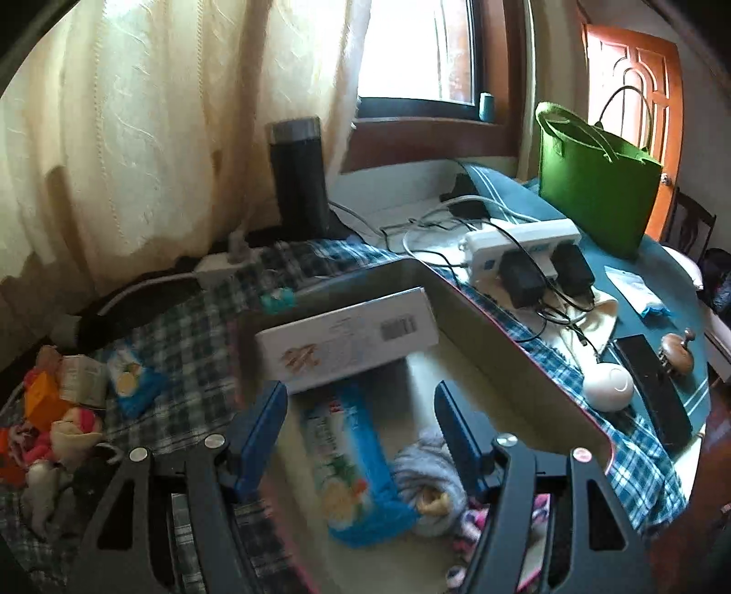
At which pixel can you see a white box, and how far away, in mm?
[346,338], 171 mm

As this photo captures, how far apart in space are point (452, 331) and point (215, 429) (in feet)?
0.727

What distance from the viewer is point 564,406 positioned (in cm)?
13.7

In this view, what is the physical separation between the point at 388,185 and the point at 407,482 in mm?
622

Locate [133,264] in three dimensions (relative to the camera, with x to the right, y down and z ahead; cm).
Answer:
(-35.3, -7.4, 33.0)

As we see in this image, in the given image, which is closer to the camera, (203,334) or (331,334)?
(331,334)

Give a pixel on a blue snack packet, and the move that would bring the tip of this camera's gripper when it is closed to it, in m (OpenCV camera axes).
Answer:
(357,470), offset (-0.002, 0.051, 0.008)

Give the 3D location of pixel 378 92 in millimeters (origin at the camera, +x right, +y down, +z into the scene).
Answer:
(51, -594, 590)

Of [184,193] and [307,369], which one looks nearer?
[307,369]

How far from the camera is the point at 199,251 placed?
38.0 centimetres

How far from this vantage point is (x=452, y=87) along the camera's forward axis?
2.217 feet

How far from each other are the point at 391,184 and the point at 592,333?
0.532m

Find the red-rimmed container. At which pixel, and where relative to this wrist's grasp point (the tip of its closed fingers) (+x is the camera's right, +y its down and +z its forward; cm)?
(502,347), offset (10.2, -1.1, 5.4)

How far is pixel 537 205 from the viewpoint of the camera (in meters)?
0.485

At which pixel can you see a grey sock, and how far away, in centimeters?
(429,470), 13.2 centimeters

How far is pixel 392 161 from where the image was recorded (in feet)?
1.918

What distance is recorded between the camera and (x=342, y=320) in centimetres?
17.2

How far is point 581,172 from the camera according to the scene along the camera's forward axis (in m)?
0.384

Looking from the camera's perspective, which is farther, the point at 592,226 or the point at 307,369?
the point at 592,226

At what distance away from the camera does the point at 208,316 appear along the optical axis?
0.972 feet

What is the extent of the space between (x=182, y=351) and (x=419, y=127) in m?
0.677
